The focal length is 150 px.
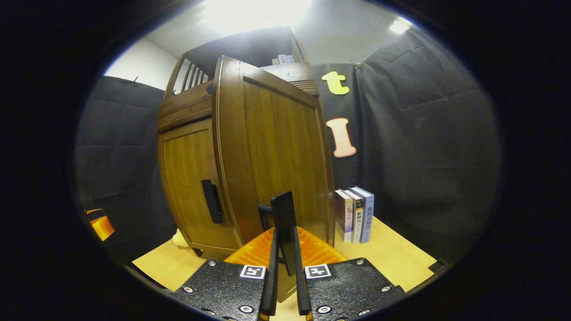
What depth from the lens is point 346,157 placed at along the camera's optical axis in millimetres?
1057

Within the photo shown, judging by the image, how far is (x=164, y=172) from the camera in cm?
35.0

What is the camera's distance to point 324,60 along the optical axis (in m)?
1.022

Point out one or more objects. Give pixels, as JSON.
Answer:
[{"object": "table", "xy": [397, 254]}]

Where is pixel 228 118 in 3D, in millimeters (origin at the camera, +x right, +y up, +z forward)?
(-63, 57, 141)

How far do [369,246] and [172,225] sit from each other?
94.9 centimetres

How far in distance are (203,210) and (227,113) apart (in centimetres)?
36.5

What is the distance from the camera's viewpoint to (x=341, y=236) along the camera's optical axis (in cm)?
53.6

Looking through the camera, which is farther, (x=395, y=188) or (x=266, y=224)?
(x=395, y=188)

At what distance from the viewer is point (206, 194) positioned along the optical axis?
0.322m

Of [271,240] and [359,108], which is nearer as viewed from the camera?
[271,240]

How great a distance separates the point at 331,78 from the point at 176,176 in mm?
1349

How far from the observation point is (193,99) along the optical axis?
336 millimetres

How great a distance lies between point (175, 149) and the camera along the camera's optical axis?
0.347 meters

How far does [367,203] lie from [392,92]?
0.770 metres

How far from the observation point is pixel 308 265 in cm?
7.0

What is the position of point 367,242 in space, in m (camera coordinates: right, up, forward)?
(0.345, -0.377, 0.448)

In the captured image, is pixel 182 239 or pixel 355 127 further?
pixel 355 127
